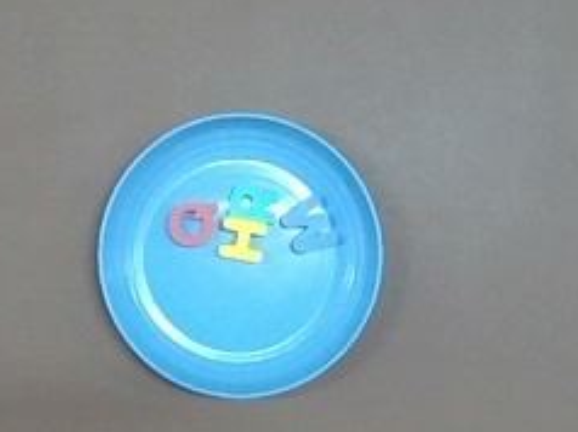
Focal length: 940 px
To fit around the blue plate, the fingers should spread 19.7cm.
